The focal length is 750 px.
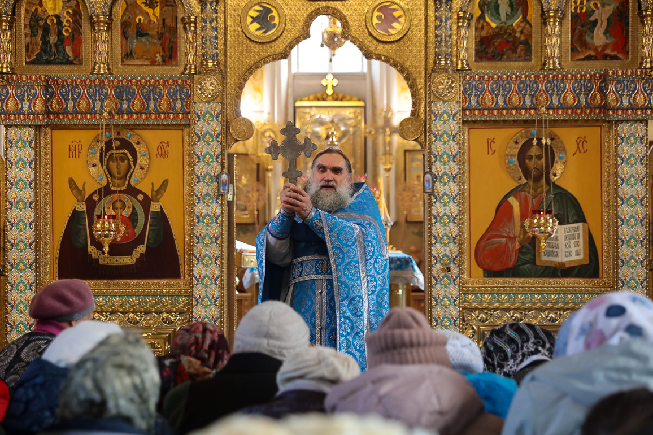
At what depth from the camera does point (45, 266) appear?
7.88 m

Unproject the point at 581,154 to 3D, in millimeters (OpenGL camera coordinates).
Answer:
(2681, 662, -7854)

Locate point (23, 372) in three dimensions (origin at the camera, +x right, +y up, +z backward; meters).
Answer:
(-1.52, -0.77, -3.73)

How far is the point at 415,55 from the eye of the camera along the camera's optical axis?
7942 mm

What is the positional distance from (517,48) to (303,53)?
791 centimetres

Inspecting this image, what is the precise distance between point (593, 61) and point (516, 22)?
906 mm

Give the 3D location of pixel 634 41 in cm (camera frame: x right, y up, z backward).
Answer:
(322, 184, -783)

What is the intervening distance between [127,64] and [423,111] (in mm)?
3200

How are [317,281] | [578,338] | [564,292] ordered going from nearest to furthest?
[578,338], [317,281], [564,292]

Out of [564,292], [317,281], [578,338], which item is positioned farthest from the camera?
[564,292]

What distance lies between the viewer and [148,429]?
206 cm

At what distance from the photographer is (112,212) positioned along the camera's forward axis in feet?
25.5

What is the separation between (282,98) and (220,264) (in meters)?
7.11

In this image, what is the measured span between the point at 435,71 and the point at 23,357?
5.36 meters

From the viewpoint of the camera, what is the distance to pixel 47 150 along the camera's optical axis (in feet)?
26.0

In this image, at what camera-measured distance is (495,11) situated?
7.94m

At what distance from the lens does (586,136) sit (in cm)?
785

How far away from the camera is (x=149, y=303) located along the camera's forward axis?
7841mm

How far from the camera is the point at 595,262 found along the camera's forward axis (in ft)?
25.5

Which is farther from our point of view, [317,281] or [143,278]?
[143,278]

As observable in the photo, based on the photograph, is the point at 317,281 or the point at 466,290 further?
the point at 466,290

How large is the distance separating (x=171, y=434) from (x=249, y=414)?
0.27 m

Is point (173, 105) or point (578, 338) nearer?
point (578, 338)
